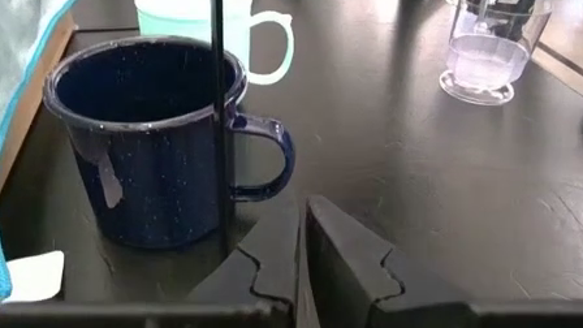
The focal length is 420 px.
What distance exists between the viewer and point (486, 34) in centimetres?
36.7

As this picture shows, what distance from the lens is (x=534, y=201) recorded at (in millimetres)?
297

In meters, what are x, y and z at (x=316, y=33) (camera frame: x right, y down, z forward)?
(0.030, -0.156, 0.498)

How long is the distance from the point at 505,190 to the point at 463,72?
139 mm

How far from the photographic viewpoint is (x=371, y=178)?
0.987ft

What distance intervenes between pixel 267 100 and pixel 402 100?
4.86 inches

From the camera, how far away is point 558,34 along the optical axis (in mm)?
2993

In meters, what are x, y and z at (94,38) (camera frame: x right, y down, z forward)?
(-0.220, -0.140, 0.449)

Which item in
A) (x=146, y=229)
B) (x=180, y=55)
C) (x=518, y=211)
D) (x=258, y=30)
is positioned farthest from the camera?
(x=258, y=30)

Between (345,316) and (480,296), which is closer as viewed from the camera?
(345,316)

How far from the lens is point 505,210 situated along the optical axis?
0.944 feet

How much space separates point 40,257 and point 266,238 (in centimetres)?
20.1

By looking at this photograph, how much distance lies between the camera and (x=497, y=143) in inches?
13.68

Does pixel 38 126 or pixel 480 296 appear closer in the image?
pixel 480 296

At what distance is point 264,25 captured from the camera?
50.7 cm

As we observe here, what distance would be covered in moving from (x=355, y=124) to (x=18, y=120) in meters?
0.256

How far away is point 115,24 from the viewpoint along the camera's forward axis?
479 millimetres
